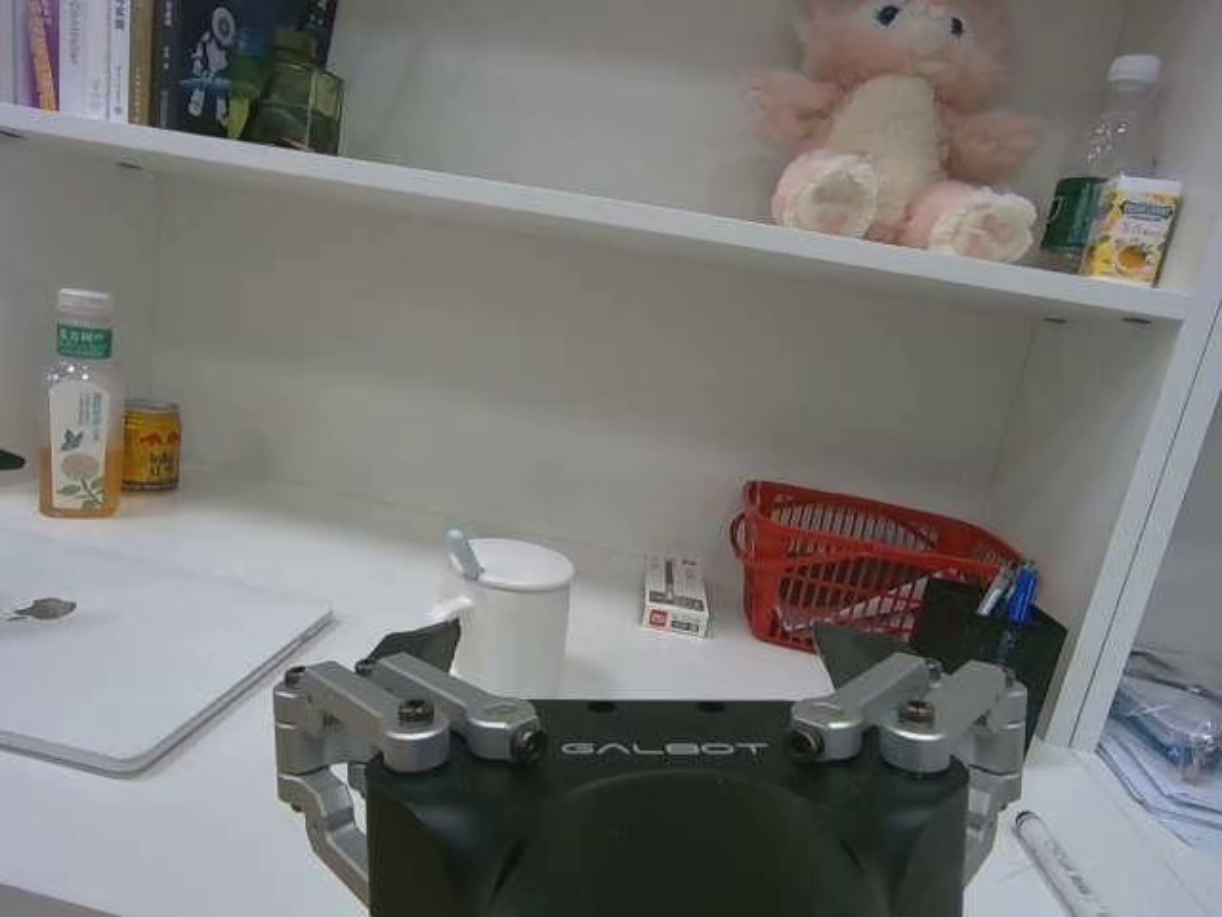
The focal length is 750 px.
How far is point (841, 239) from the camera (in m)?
0.53
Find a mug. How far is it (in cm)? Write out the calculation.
Location: (506, 602)
Edges: (435, 605), (565, 627)
Apparent span = sqrt((565 - 435)^2 + (627 - 605)^2) = 132 px
Physical span ≈ 8.7 cm
Depth = focal length * physical span / apparent span = 750 * 8.7 / 132 = 49.4 cm
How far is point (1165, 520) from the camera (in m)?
0.53
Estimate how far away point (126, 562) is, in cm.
58.3
